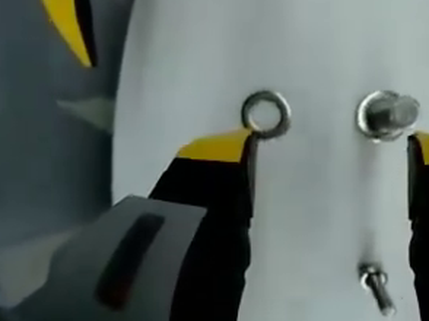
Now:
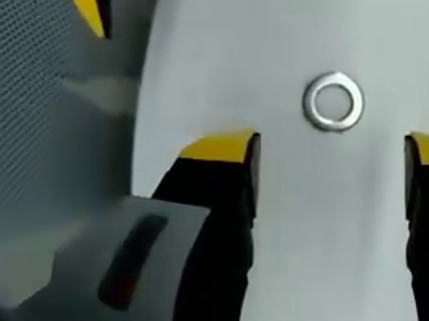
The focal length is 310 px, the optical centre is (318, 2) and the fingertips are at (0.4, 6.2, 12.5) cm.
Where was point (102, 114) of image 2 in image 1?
[93, 129]
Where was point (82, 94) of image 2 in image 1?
[75, 112]
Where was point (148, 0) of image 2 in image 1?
[120, 24]
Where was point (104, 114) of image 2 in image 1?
[94, 129]
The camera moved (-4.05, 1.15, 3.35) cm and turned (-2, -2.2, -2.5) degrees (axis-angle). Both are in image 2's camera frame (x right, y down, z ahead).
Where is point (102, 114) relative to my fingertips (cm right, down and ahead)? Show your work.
Match in image 1: (93, 129)
Lens distortion: too large to triangulate
Depth by eye: about 16.2 cm
Right of the camera: about -14.5 cm
Down from the camera: about 7.6 cm
Offset = (right, down, depth) - fingertips = (-14.5, 7.6, 16.2) - (0.4, 6.2, 12.5) = (-14.9, 1.4, 3.7) cm
Between the fingers? no
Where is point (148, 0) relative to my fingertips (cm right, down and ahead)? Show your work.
Match in image 1: (120, 24)
Lens distortion: too large to triangulate
Depth by eye: about 20.5 cm
Right of the camera: about -12.6 cm
Down from the camera: about -0.1 cm
Offset = (right, down, depth) - fingertips = (-12.6, -0.1, 20.5) - (0.4, 6.2, 12.5) = (-13.0, -6.3, 8.0) cm
Between the fingers? no
